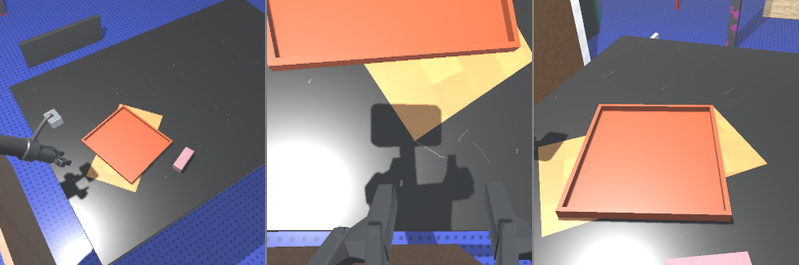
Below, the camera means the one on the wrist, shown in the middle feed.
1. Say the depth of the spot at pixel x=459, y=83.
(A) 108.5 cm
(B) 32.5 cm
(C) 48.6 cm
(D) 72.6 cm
B
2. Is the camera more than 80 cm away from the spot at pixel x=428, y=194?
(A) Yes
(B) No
B
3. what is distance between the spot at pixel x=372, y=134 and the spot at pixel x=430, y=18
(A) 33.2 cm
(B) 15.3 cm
B
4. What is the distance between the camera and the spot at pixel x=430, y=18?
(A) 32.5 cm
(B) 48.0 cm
A
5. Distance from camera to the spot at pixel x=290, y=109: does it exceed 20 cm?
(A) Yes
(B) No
A
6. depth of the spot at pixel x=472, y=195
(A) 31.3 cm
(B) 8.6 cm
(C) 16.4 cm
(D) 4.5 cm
A
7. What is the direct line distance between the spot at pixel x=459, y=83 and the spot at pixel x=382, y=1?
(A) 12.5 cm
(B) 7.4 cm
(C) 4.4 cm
A
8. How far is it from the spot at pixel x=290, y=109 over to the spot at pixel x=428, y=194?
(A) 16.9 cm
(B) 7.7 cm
A
